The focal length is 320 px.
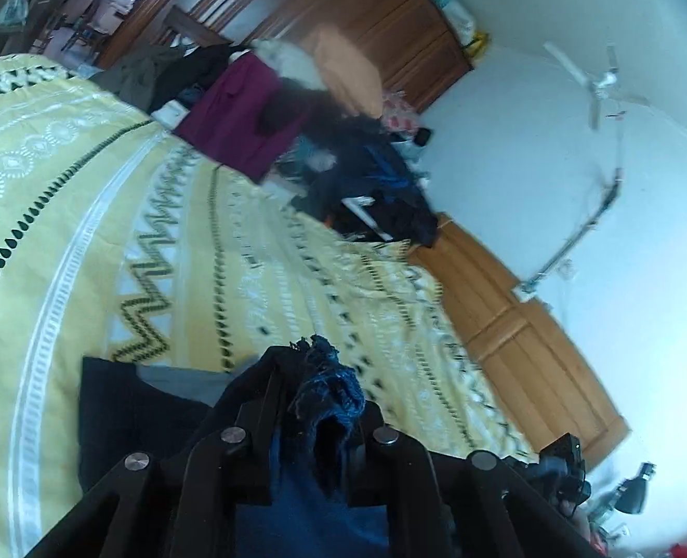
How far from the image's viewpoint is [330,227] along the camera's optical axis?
1.66m

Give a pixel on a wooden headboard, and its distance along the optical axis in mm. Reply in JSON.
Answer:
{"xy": [524, 331], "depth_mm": 1280}

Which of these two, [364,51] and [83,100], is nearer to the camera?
[83,100]

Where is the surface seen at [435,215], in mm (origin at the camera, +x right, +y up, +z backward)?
(543, 373, -1841)

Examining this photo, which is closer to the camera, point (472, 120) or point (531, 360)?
point (531, 360)

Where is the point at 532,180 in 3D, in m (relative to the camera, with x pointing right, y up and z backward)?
(1.062, 0.557, -1.537)

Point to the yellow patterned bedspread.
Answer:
(30, 237)

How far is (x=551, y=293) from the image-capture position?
1.29 metres

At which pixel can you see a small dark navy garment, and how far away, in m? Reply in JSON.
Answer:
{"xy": [128, 414], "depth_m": 0.237}

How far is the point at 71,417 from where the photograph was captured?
7.40 inches

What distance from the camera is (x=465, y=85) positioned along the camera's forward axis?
2078 millimetres

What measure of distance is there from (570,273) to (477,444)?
3.081 ft

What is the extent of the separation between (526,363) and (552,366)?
0.394ft

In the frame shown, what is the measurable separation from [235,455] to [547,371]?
143.9cm

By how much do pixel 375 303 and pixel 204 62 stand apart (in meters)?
1.34

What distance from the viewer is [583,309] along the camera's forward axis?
1163 millimetres

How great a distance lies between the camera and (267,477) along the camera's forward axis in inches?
2.46

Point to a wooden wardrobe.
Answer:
[342, 14]

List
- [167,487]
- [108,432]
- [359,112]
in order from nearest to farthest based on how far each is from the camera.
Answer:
1. [167,487]
2. [108,432]
3. [359,112]

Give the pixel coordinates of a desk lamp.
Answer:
[633,487]

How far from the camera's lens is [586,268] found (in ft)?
3.97

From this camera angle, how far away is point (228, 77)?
3.869ft
